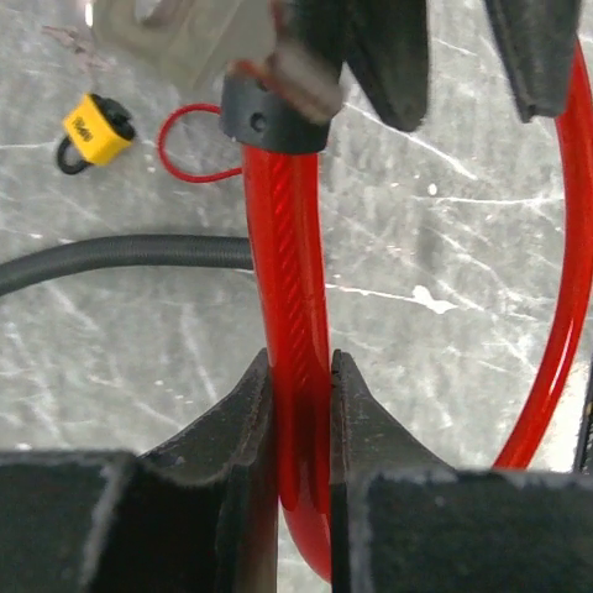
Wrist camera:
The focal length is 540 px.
the yellow padlock maximum length (centimetres)	7.3
object width the yellow padlock (centimetres)	4.8
the yellow padlock at pixel [101, 132]–the grey hose at pixel [137, 250] distance (centimetres)	9.5
camera depth of the yellow padlock (centimetres)	41.2
